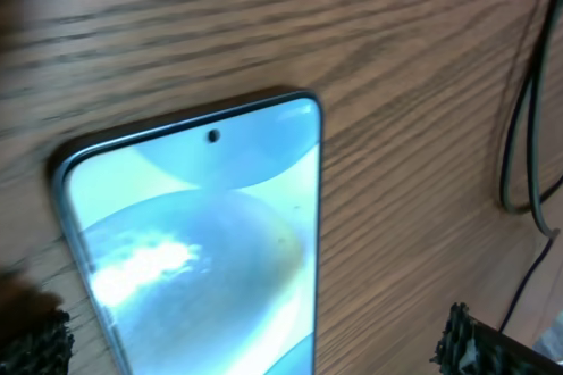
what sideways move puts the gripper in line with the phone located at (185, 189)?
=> left: 1.3 centimeters
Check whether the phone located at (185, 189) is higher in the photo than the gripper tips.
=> yes
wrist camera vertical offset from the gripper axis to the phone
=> up: 3.5 centimeters
